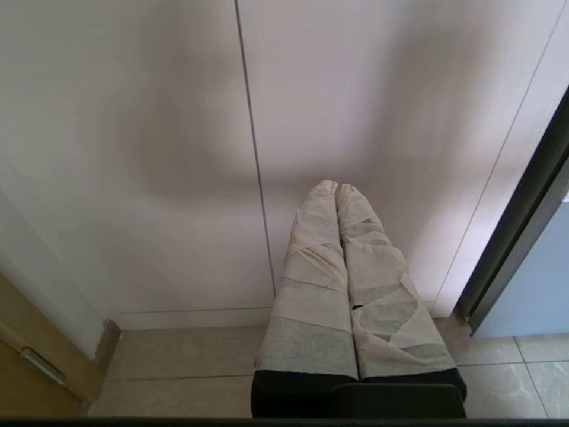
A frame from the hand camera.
The depth of the spot at pixel x=20, y=331 is 78.9 centimetres.
When the spot at pixel x=9, y=59 and the spot at pixel x=172, y=388 are compared by camera distance, the farther is the spot at pixel x=172, y=388.
Relative to the spot at pixel x=118, y=25, the spot at pixel x=183, y=121 is further back by 11.6 centimetres.
The spot at pixel x=118, y=25 and the spot at pixel x=183, y=121 sit about 16.6 centimetres from each other.
